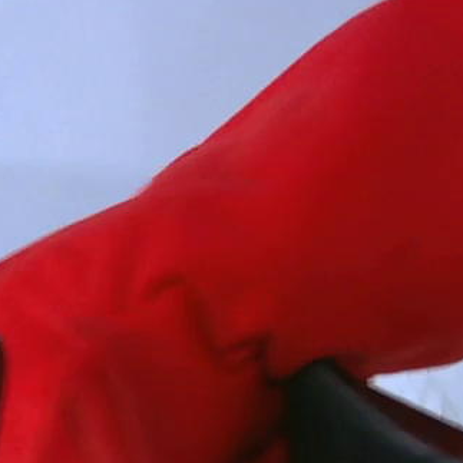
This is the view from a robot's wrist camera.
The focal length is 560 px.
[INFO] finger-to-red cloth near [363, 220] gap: 66 millimeters.
